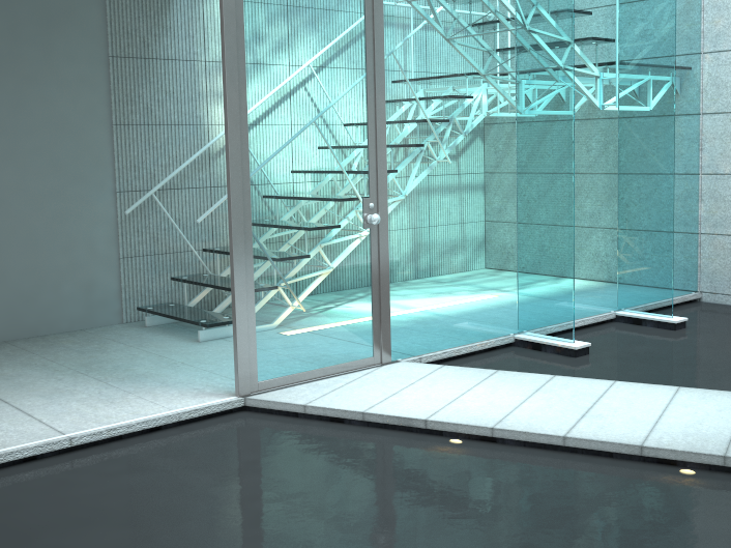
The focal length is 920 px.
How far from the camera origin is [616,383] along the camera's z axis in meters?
3.96

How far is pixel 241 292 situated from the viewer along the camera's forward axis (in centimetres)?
387

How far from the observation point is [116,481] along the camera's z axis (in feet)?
10.3

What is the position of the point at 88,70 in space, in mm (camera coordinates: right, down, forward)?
(-1631, -1196, 5404)

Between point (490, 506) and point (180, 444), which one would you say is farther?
point (180, 444)

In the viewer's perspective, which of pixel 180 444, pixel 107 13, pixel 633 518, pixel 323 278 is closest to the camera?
pixel 633 518

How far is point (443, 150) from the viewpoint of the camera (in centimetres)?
457

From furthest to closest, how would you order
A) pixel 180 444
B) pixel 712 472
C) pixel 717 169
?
pixel 717 169
pixel 180 444
pixel 712 472

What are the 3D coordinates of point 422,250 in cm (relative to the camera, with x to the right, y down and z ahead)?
(29, -12, 454)

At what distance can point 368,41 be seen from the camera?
4.20 metres

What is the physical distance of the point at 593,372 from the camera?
4407mm

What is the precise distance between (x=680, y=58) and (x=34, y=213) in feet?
13.5

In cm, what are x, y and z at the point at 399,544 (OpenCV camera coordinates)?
(9, 75, 258)

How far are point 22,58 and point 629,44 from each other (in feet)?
11.5

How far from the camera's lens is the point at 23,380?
432 cm

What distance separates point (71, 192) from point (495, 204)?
2.48 metres

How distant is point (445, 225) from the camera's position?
15.2ft

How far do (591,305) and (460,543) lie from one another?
317 centimetres

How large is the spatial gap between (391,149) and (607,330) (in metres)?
1.88

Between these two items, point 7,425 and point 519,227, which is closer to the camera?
point 7,425

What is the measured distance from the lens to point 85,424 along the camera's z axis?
11.8ft

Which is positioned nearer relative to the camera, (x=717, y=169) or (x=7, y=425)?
(x=7, y=425)

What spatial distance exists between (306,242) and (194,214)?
2044mm
